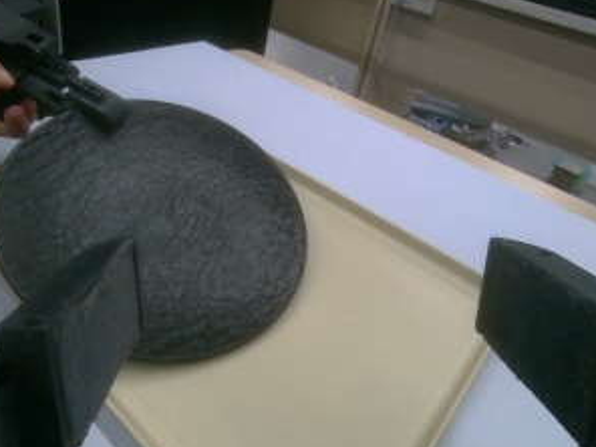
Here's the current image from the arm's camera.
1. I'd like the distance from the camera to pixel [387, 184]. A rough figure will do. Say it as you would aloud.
four hundred sixty-seven millimetres
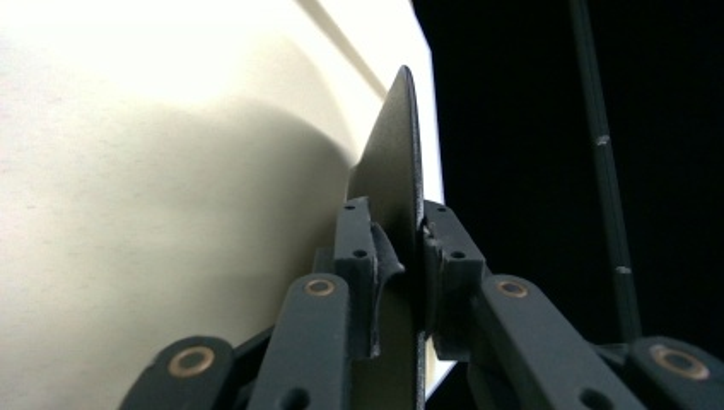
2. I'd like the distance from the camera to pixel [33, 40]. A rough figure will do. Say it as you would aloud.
eighty-eight millimetres
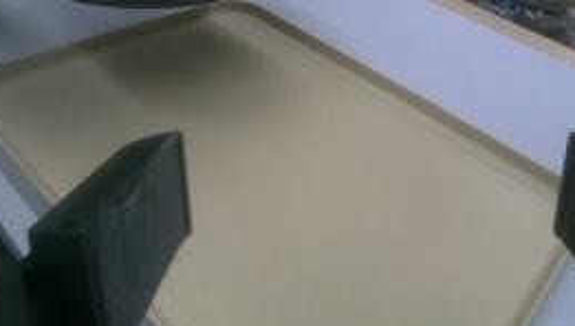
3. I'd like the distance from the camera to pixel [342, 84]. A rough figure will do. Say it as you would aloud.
four hundred eight millimetres
